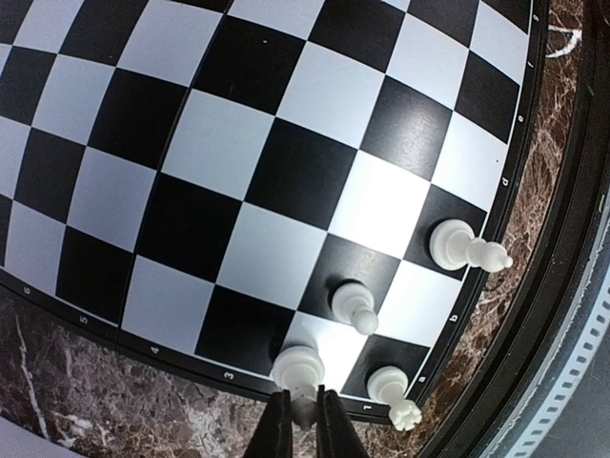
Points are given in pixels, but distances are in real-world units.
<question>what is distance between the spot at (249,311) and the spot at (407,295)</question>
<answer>It comes to 2.4 in.</answer>
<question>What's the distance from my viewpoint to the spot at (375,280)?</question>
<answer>The camera is 4.7 in from the spot at (375,280).</answer>
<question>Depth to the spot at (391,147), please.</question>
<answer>It's 4.5 in away.</answer>
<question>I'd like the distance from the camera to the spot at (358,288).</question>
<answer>Roughly 4.6 in from the viewpoint.</answer>
